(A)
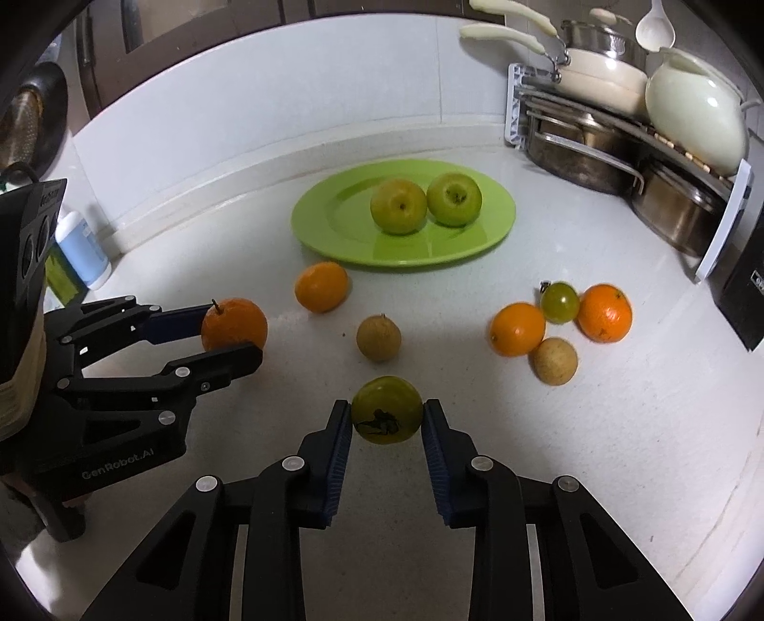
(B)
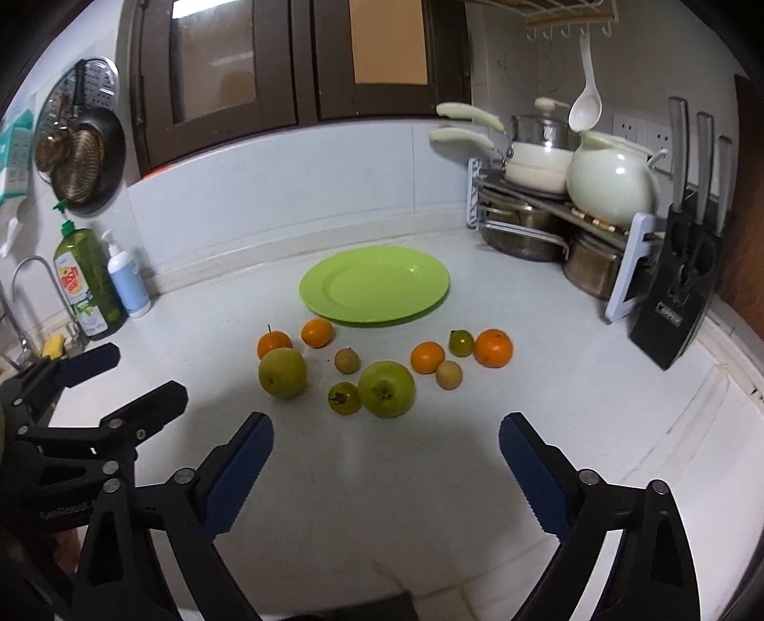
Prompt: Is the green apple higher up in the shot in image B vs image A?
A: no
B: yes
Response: A

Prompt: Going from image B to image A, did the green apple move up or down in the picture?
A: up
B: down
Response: A

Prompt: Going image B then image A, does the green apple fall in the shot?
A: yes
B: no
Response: B

